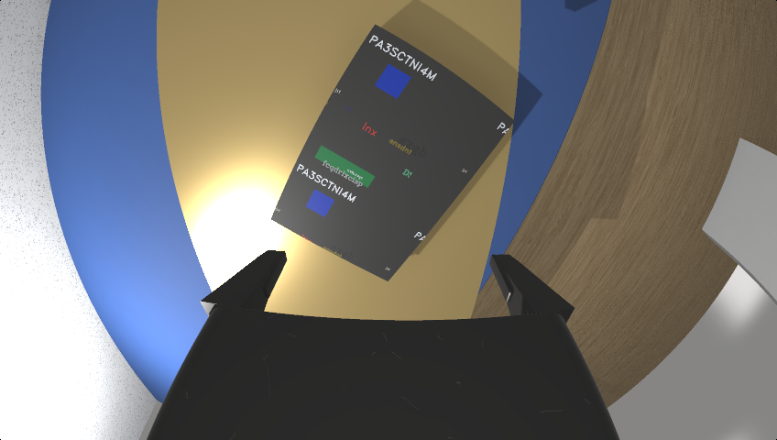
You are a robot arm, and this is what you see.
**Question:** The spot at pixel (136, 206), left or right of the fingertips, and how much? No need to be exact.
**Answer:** That's 37 cm left.

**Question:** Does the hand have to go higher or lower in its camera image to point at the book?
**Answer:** Looks like up.

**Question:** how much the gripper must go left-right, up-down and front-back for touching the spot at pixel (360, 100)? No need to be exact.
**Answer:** Head 2 cm left, 6 cm up and 12 cm forward.

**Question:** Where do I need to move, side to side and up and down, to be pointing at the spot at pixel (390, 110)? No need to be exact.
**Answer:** Go 0 cm right and 5 cm up.

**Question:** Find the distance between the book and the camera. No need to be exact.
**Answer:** I'd estimate 23 cm.

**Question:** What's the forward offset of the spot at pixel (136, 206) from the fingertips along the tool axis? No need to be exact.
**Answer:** 15 cm more.

